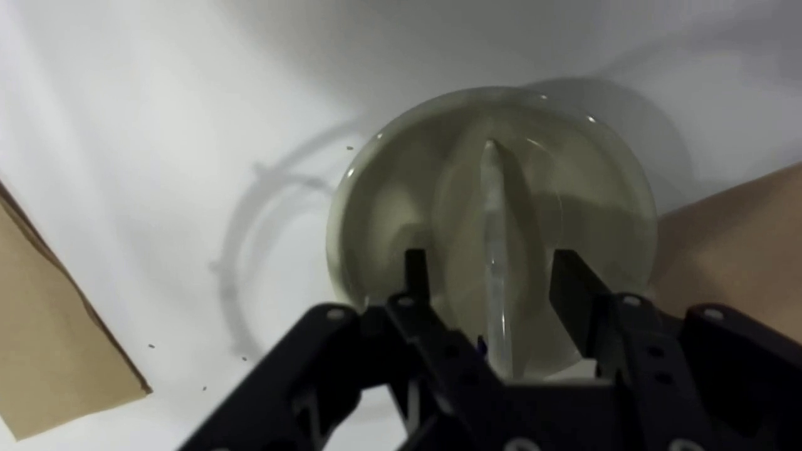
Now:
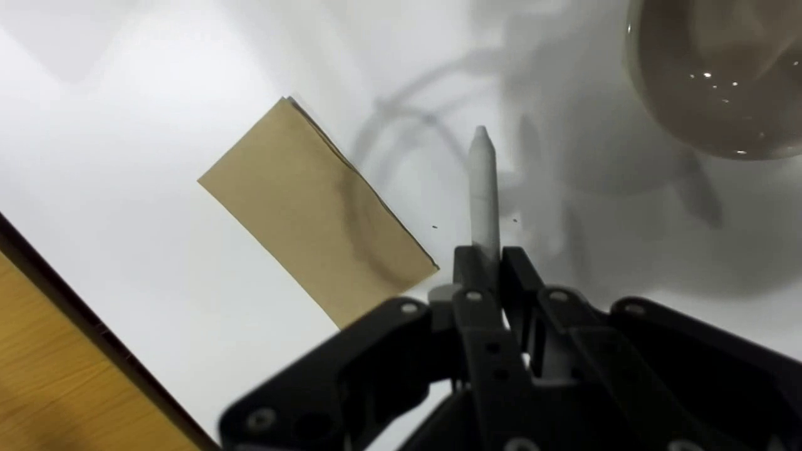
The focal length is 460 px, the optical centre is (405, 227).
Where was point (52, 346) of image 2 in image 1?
out of view
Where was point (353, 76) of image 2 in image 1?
[68, 159]
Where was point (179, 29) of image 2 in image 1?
out of view
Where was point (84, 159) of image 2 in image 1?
out of view
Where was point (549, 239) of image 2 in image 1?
hidden
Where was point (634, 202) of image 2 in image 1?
hidden
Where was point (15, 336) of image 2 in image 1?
out of view
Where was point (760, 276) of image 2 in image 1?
out of view
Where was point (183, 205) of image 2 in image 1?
out of view
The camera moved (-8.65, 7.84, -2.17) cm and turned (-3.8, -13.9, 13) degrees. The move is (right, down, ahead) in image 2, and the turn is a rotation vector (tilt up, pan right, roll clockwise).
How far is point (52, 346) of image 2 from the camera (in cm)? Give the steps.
In image 1: out of view, so can't triangulate
Depth ≈ 44.5 cm
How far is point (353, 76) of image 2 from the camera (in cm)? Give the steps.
In image 1: (68, 159)
Lens distortion: small
Corrected for the turn = (68, 159) rotated by (3.8, 13.9, -13) degrees = (205, 195)
Parallax in x = 205 − 353 = -148 px
Pixels from centre = 205 − 405 = -200 px
Depth = (focal length × move right − pixels from centre × move ahead) / parallax = (460 × (-8.65) − (-200) × (-2.17)) / (-148) = (-3979 − 434) / (-148) = -4413 / (-148) = 29.8 cm
